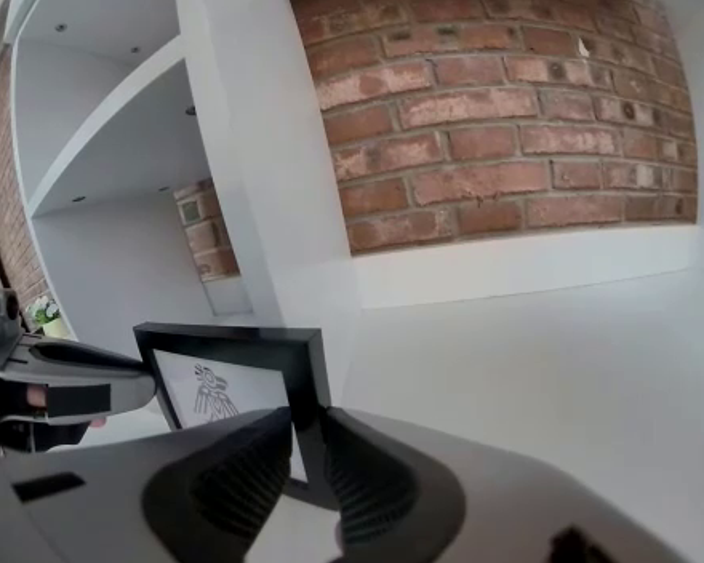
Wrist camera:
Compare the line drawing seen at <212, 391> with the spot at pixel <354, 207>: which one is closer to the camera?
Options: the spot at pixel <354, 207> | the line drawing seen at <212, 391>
the line drawing seen at <212, 391>
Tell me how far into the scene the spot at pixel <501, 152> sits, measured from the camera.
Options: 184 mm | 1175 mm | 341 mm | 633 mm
341 mm
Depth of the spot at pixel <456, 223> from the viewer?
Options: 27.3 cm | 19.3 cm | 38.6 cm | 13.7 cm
38.6 cm
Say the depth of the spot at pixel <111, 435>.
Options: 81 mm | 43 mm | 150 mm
150 mm
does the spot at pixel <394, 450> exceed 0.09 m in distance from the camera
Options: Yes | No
No
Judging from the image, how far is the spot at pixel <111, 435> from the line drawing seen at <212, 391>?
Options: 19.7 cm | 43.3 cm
19.7 cm
